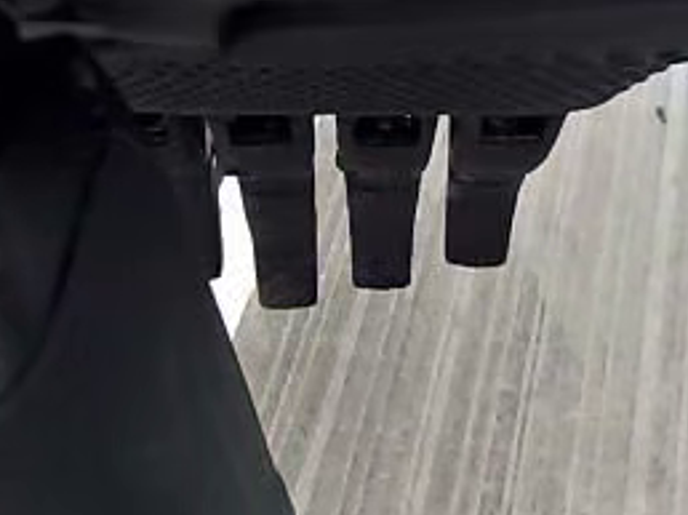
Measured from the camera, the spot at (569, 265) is 0.68 m away.
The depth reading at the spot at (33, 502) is 0.06 m.
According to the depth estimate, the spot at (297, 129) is 0.12 m from the camera.
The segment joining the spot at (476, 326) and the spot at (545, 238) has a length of 0.10 m.
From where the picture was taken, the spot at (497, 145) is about 0.13 m away.
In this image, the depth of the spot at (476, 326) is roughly 0.68 m.
